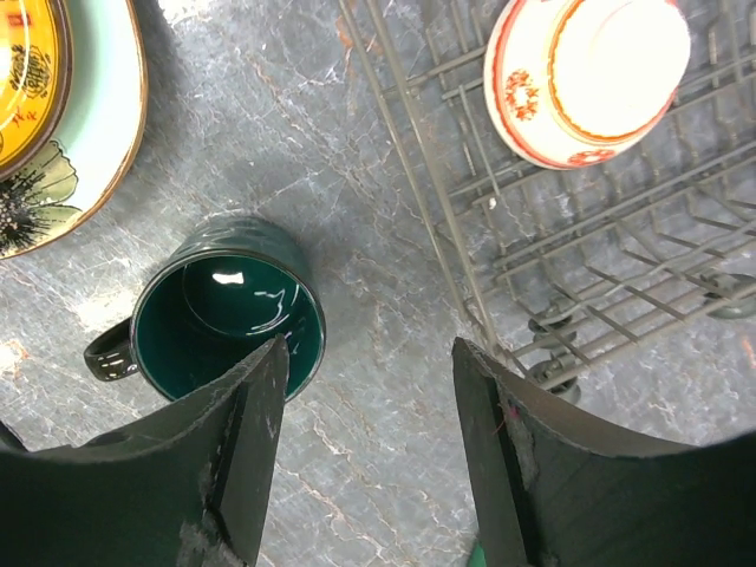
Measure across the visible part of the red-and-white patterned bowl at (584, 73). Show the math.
Physical size ≈ 9.7 cm
Opposite edges: (484, 84), (677, 84)
Apparent size = 677 - 484 = 193 px
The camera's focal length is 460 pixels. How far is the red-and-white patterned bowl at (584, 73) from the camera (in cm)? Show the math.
Depth = focal length × physical size / apparent size = 460 × 9.7 / 193 = 23.1 cm
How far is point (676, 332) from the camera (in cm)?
38.0
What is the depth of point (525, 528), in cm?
8.1
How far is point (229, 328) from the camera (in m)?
0.294
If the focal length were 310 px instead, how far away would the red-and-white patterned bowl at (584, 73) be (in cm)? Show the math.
Depth = focal length × physical size / apparent size = 310 × 9.7 / 193 = 15.6 cm
